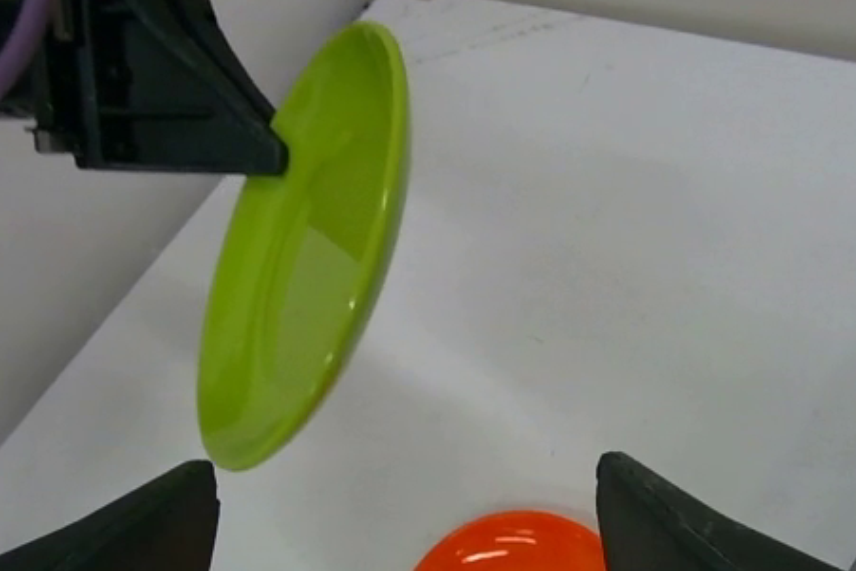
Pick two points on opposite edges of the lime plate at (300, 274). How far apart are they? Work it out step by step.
Actual size ≈ 14.0 cm
Edge pixels: (234, 469), (381, 26)
Apparent size = √((381 - 234)² + (469 - 26)²) = 467 px
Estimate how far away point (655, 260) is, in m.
0.49
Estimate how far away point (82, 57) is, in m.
0.30
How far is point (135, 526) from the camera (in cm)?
10.8
